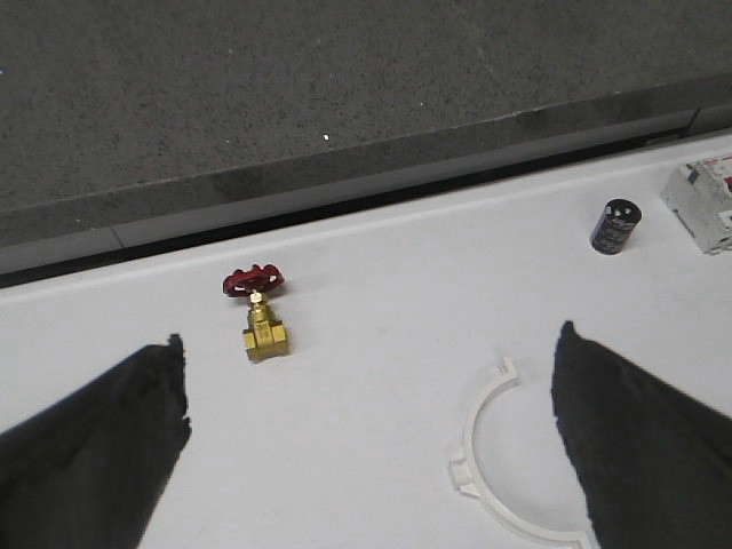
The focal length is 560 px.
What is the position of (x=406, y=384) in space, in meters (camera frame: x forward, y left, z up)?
(0.456, -0.032, -0.110)

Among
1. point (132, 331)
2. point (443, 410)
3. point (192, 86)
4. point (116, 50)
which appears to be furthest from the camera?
point (116, 50)

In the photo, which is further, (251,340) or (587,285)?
(587,285)

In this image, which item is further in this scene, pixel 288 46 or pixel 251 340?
pixel 288 46

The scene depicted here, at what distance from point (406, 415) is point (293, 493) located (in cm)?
10.1

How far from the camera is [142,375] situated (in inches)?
3.63

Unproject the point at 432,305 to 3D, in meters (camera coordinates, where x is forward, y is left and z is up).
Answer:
(0.498, -0.059, -0.051)

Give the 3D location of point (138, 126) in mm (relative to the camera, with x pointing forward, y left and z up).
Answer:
(500, 202, 109)

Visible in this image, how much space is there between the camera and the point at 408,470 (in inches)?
16.40

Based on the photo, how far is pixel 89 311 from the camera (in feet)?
1.66

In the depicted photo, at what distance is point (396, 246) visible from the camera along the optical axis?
538 millimetres

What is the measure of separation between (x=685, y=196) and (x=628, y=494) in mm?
518

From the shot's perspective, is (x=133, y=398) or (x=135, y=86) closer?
(x=133, y=398)

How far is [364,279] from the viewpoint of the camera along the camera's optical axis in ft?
1.69

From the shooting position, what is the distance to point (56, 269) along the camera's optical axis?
0.53 metres

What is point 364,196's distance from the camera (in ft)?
1.85

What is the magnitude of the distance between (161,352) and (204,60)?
0.51 meters

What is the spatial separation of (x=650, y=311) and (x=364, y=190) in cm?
28.0

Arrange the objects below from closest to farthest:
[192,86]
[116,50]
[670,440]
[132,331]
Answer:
1. [670,440]
2. [132,331]
3. [192,86]
4. [116,50]

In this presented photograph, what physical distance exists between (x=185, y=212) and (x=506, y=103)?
12.05 inches

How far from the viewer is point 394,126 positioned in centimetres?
49.3

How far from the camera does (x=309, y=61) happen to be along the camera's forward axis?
0.55m

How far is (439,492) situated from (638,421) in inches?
14.05
